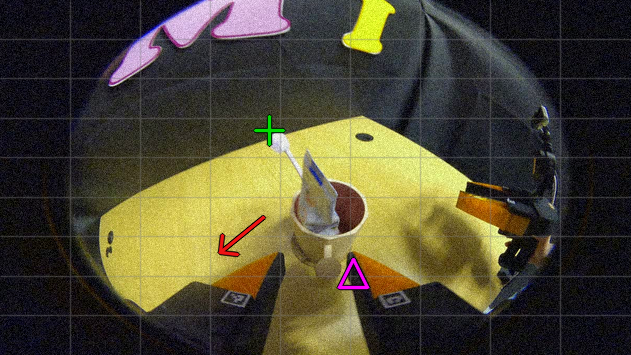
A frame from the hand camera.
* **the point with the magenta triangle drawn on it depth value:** 11.4 cm
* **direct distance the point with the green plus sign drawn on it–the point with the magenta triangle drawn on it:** 40.4 cm
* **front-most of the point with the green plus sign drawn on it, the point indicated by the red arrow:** the point indicated by the red arrow
